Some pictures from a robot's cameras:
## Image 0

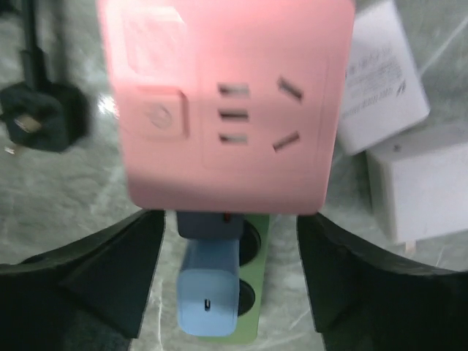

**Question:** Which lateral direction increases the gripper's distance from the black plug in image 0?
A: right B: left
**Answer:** A

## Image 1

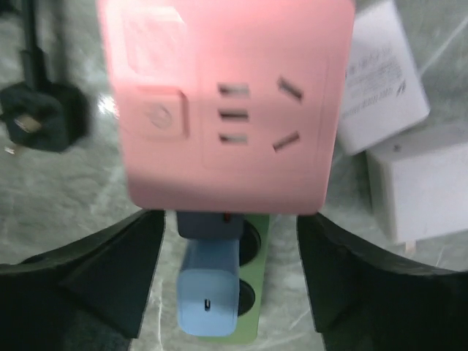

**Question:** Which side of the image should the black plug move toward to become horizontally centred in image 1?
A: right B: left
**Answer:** A

